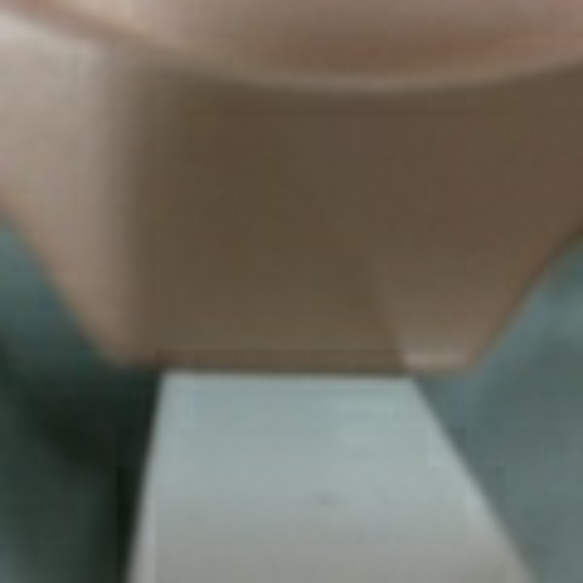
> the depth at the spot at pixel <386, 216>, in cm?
Approx. 5.4 cm
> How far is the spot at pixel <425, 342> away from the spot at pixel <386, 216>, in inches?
Approx. 0.4 in
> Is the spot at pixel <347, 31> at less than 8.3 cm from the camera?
Yep
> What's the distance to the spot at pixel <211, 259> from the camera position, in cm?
Approx. 5.5 cm
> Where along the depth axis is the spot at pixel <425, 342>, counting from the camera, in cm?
Approx. 5.8 cm
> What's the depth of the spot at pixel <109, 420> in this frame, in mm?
Approx. 74 mm
